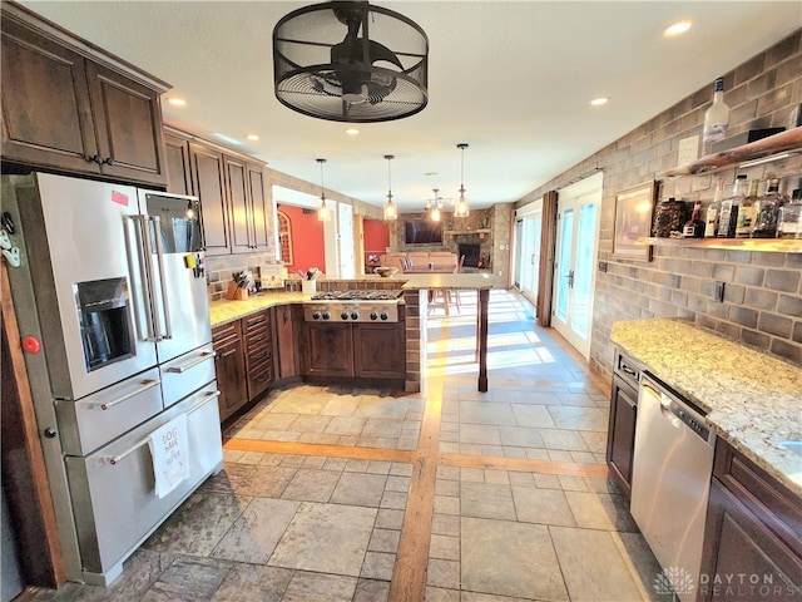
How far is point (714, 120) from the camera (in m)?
1.926
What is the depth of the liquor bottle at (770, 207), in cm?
156.6
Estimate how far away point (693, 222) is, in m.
2.072
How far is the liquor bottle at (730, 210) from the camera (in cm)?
178.4
